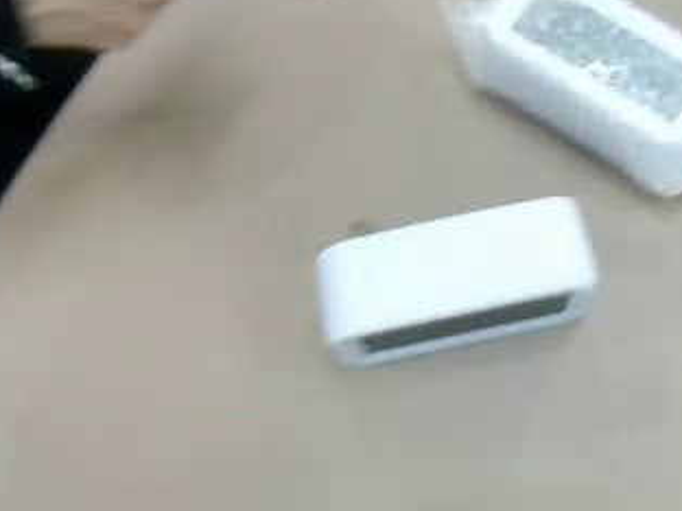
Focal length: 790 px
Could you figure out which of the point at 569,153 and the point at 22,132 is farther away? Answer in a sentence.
Of the point at 569,153 and the point at 22,132, the one farther from the camera is the point at 22,132.

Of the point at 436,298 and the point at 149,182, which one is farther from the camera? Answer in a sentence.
Of the two, the point at 149,182 and the point at 436,298, the farther is the point at 149,182.

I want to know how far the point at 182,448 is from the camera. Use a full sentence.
The distance between the camera and the point at 182,448 comes out to 441 mm.

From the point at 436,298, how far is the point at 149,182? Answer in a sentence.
The distance of the point at 436,298 from the point at 149,182 is about 226 mm.

